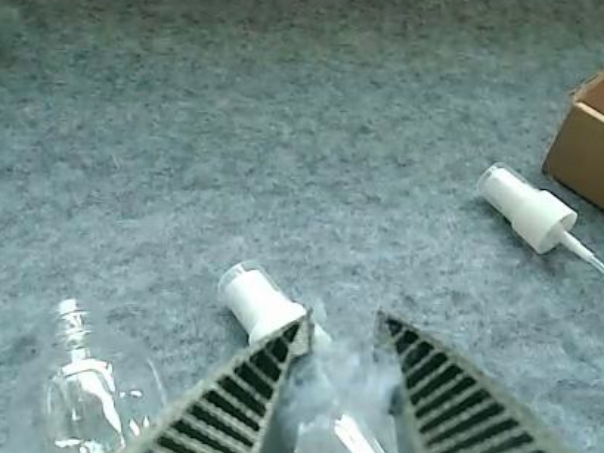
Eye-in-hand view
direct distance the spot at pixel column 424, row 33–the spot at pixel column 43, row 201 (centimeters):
23.9
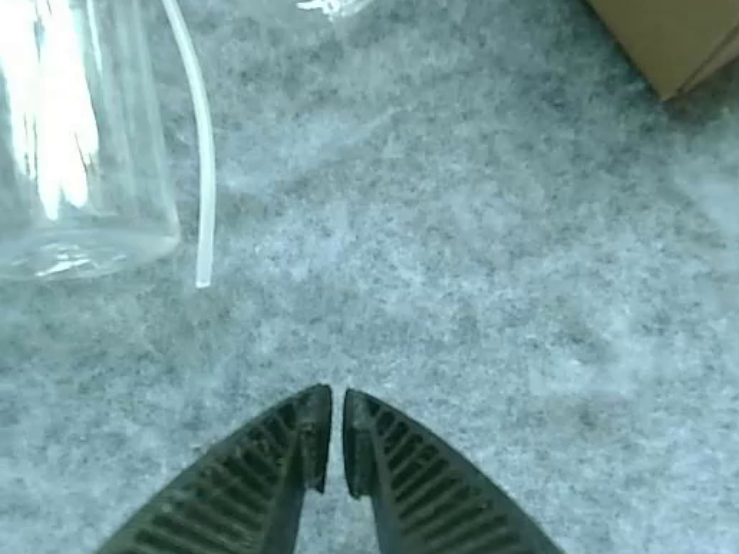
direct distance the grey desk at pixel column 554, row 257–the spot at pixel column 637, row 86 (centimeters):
4.4
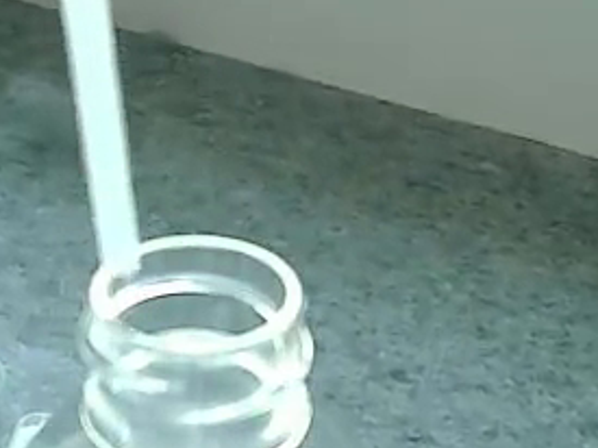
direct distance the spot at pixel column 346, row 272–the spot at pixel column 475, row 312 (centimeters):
4.7
